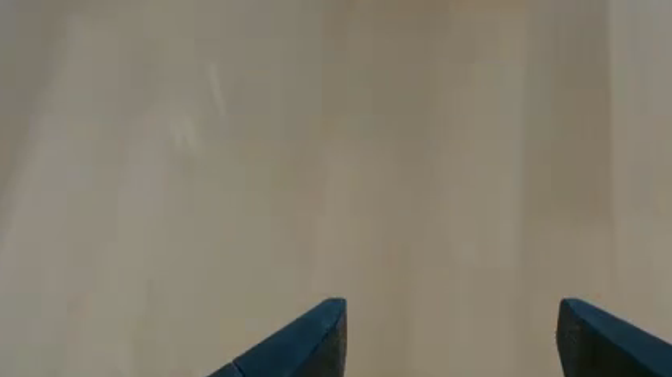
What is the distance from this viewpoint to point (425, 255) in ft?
0.775

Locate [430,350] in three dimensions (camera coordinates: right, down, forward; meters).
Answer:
(0.042, 0.071, 0.219)

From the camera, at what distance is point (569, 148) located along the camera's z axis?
25.5 cm

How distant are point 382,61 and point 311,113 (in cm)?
4.9

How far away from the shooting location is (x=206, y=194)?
0.832 ft

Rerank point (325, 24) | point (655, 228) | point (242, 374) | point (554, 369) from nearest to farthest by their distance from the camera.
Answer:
point (242, 374)
point (554, 369)
point (655, 228)
point (325, 24)

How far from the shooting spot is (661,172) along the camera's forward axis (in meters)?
0.247

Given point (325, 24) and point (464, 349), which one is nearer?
point (464, 349)

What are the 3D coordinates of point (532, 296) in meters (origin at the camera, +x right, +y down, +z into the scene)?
(0.091, 0.050, 0.225)

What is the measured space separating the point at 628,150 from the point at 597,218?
0.044 metres

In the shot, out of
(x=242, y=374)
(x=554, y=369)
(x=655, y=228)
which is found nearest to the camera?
(x=242, y=374)

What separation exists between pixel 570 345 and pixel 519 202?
6.35 inches

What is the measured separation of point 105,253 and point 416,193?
145 mm

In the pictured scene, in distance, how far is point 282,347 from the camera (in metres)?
0.080

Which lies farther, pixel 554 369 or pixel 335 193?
pixel 335 193

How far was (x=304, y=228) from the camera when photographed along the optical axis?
0.245m

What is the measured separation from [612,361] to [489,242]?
0.164 meters

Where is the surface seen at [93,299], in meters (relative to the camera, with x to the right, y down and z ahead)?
(-0.105, 0.049, 0.236)

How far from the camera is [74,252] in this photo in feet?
0.805

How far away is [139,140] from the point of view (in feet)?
0.875

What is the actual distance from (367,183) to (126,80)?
134mm

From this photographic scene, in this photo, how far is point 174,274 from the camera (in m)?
0.239

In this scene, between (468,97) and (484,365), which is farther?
(468,97)
